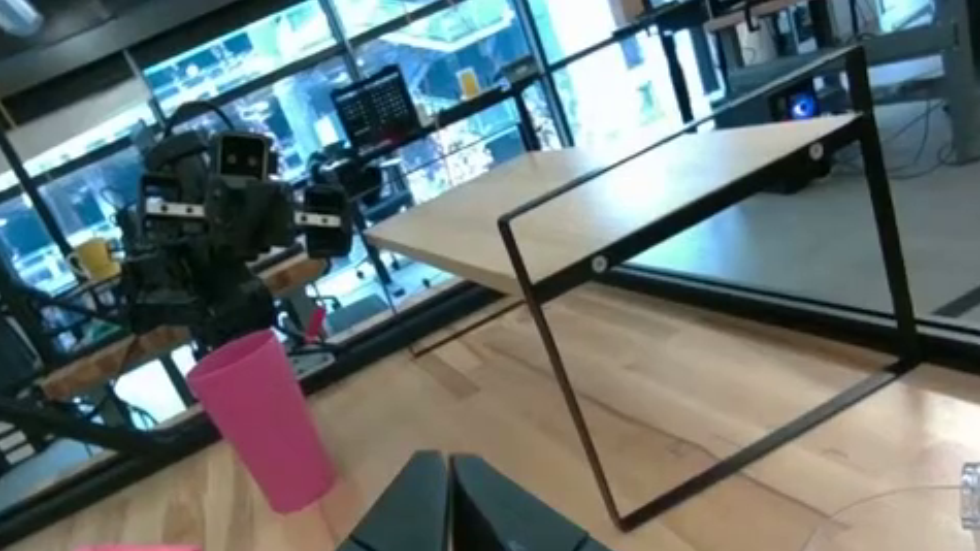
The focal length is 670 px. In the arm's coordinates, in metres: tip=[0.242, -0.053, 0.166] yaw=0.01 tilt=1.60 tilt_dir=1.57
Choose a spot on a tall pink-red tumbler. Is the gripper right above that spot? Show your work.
Tall pink-red tumbler: at (242, 378)
Spot straight below the gripper: below the picture
Offset right in the picture ≈ -0.156 m
Offset up in the picture ≈ 0.363 m
Picture right, in the arm's axes = (cos(yaw), sin(yaw)) = (cos(0.01), sin(0.01)) = (1.000, 0.010)
Picture up, in the arm's axes = (-sin(yaw), cos(yaw)) = (-0.010, 1.000)
Move = offset right × picture right + offset up × picture up = -0.156 × (1.000, 0.010) + 0.363 × (-0.010, 1.000) = (-0.160, 0.361) m
Target = tip + move = (0.242, -0.053) + (-0.160, 0.361) = (0.082, 0.308) m
Length of the move = √((-0.160)² + 0.361²) = 0.395 m
Lined up (within 0.02 m)? 0.395 ≥ 0.02, so no
